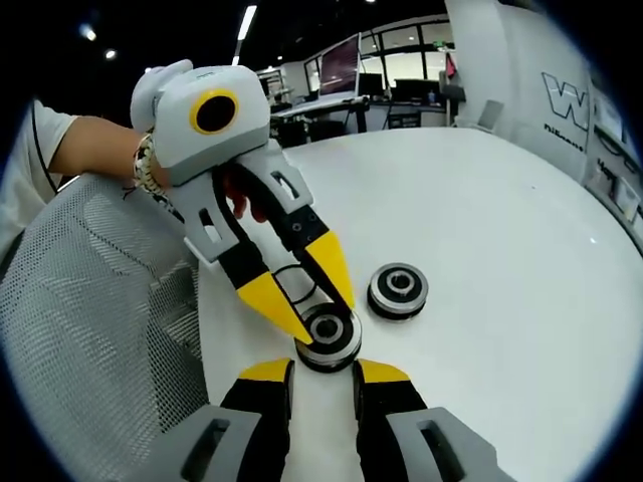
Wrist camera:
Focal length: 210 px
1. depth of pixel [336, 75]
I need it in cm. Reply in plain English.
56.4 cm or so.
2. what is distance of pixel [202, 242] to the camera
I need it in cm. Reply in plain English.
Around 11.0 cm.
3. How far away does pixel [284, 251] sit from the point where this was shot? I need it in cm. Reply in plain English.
The camera is 21.0 cm from pixel [284, 251].
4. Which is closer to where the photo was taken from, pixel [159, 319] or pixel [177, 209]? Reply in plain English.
Pixel [177, 209] sits closer.
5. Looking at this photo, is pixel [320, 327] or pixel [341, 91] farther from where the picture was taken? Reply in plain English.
That's pixel [341, 91].
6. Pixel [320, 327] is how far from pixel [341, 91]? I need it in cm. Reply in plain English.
Looks like 75.2 cm.
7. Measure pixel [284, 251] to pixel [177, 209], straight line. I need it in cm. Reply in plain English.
Around 11.7 cm, point to point.
